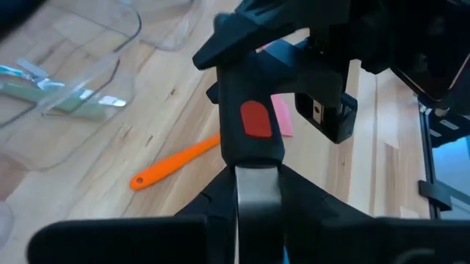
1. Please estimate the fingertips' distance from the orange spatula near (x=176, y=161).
about 18.2 centimeters
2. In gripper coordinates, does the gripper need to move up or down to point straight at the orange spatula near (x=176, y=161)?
down
